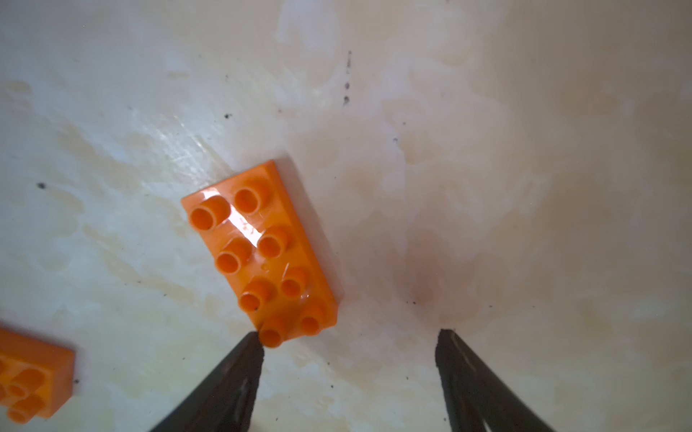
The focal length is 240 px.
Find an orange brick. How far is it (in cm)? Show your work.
Pixel: (241, 213)
Opposite edges: (226, 179), (296, 337)
Size in the image = sqrt((296 - 226)^2 + (337 - 179)^2) = 173 px
Physical size ≈ 6.2 cm
Depth = focal length * physical size / size in the image = 240 * 6.2 / 173 = 8.6 cm
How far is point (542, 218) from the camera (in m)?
0.095
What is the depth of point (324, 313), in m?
0.094
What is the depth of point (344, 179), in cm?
9.0
